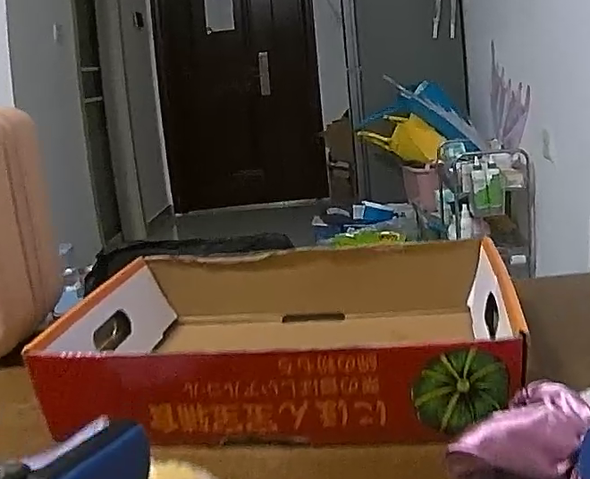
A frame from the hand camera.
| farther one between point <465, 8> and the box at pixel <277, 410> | point <465, 8> |
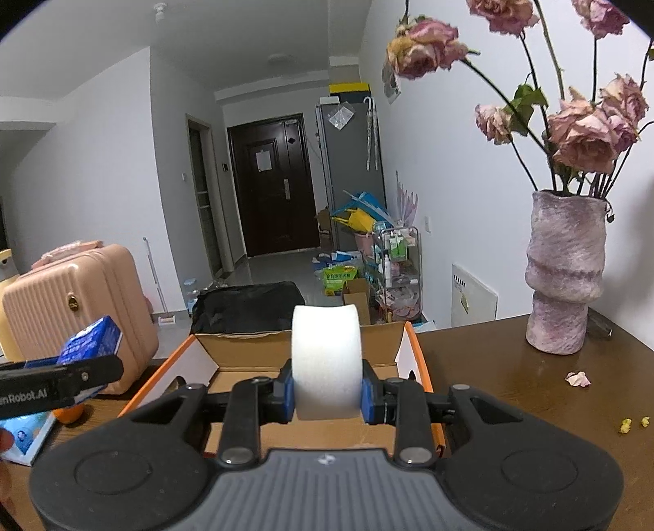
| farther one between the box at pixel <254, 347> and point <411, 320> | point <411, 320> |
